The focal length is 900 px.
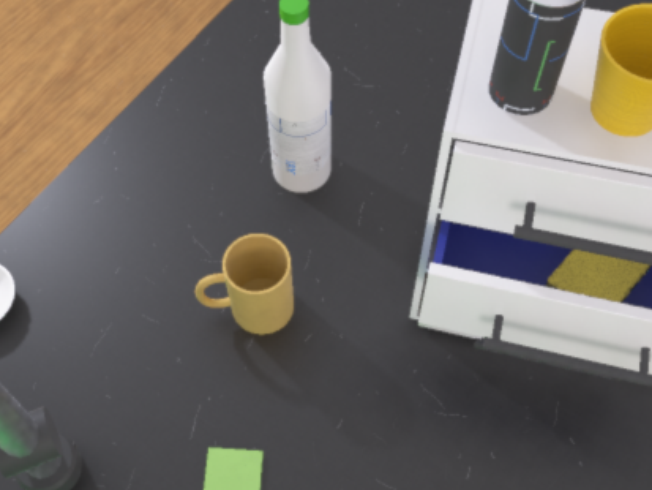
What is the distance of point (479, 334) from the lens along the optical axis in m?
0.914

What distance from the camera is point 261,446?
0.995 m

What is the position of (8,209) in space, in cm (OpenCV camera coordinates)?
(-75.8, -8.5, 209.5)

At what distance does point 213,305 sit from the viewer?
1.044m

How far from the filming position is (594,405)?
1.020 meters

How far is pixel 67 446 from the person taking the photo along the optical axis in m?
0.959

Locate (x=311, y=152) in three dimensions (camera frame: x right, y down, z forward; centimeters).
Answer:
(-1.7, -11.2, 108.3)

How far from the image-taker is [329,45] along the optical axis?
1.277 metres

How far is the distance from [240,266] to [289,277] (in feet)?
0.263

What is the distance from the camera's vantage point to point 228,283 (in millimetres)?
982

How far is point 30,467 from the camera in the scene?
2.903ft

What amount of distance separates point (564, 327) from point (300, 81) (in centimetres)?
37.7

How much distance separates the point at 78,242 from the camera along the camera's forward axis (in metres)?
1.121

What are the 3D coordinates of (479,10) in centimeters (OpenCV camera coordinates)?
(13.7, -21.0, 81.1)

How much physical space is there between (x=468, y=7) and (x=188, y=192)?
496 mm
